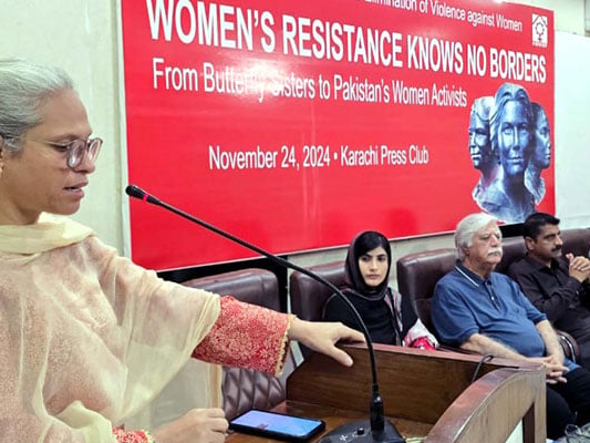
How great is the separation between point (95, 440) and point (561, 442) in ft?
5.53

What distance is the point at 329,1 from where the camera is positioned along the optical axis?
124 inches

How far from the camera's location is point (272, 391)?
230 cm

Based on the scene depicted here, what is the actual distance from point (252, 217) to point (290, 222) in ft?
0.73

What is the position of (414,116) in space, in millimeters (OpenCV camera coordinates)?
(634, -554, 3603)

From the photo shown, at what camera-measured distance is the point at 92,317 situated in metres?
1.20

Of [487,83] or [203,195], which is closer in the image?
[203,195]

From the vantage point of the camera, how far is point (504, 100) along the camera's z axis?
13.6ft

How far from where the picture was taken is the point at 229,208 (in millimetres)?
2791

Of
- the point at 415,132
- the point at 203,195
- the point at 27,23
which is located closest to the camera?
the point at 27,23

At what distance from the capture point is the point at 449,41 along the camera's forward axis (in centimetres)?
380

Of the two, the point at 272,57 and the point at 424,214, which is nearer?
the point at 272,57

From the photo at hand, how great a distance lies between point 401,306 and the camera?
113 inches

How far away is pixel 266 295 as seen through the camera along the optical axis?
2.39 meters

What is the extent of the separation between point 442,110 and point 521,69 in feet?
2.99

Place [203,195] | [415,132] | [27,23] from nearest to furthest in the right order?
[27,23] < [203,195] < [415,132]

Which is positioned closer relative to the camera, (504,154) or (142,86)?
(142,86)

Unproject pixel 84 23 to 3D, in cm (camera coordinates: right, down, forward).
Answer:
(-74, -70, 241)

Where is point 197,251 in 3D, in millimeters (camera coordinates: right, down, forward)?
(-383, 120, 2679)

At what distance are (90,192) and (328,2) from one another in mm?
1451

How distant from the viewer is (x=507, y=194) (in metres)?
4.19

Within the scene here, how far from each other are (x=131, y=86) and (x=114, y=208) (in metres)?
0.45

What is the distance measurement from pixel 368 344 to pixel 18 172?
68cm
